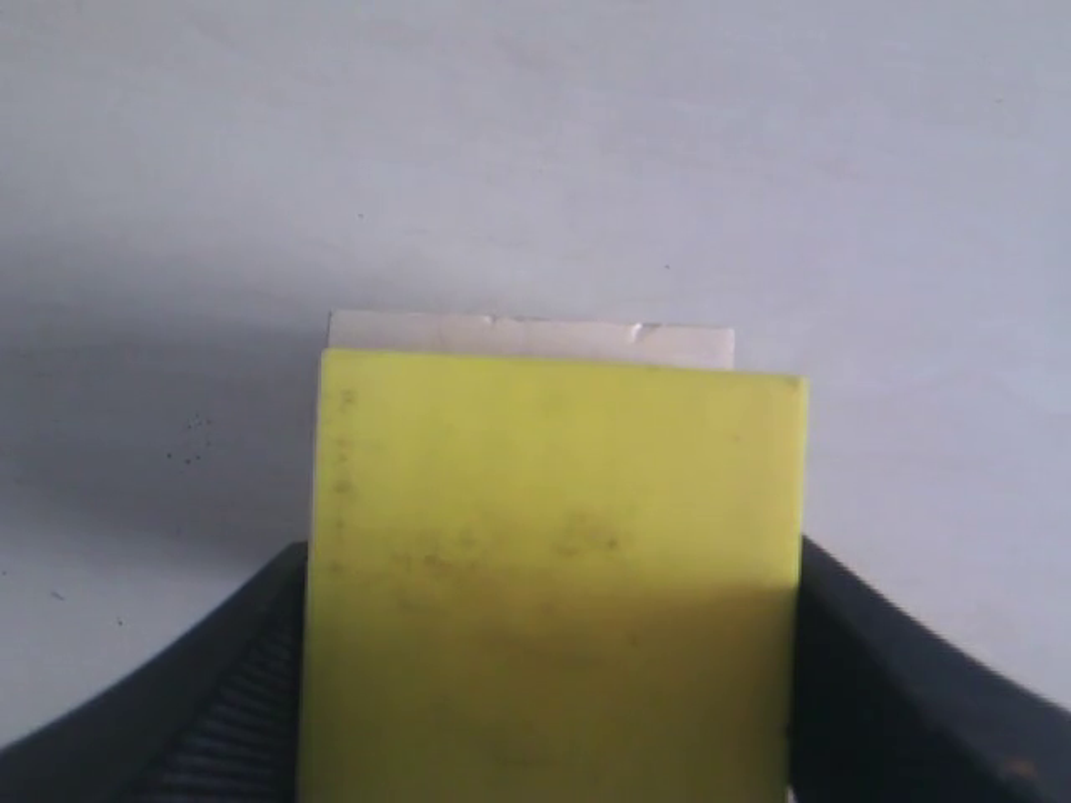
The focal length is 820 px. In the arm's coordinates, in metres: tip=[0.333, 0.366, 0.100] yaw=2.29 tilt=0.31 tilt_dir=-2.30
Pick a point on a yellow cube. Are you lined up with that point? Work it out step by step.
Yellow cube: at (553, 571)
Spot straight below the gripper: (543, 600)
Error right in the picture ≈ 0.001 m
Error up in the picture ≈ 0.010 m
Picture right, in the arm's axes = (cos(yaw), sin(yaw)) = (cos(2.29), sin(2.29)) = (-0.659, 0.752)
Picture up, in the arm's axes = (-sin(yaw), cos(yaw)) = (-0.752, -0.659)
Move = error right × picture right + error up × picture up = 0.001 × (-0.659, 0.752) + 0.010 × (-0.752, -0.659) = (-0.008, -0.006) m
Target = tip + move = (0.333, 0.366) + (-0.008, -0.006) = (0.325, 0.360) m
Length of the move = √((-0.008)² + (-0.006)²) = 0.010 m
Lined up (within 0.02 m)? 0.010 < 0.02, so yes
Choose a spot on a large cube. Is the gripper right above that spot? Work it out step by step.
Large cube: at (527, 340)
Spot straight below the gripper: (543, 600)
Error right in the picture ≈ -0.005 m
Error up in the picture ≈ 0.037 m
Picture right, in the arm's axes = (cos(yaw), sin(yaw)) = (cos(2.29), sin(2.29)) = (-0.659, 0.752)
Picture up, in the arm's axes = (-sin(yaw), cos(yaw)) = (-0.752, -0.659)
Move = error right × picture right + error up × picture up = -0.005 × (-0.659, 0.752) + 0.037 × (-0.752, -0.659) = (-0.025, -0.028) m
Target = tip + move = (0.333, 0.366) + (-0.025, -0.028) = (0.308, 0.338) m
Length of the move = √((-0.025)² + (-0.028)²) = 0.038 m
Lined up (within 0.02 m)? 0.038 ≥ 0.02, so no
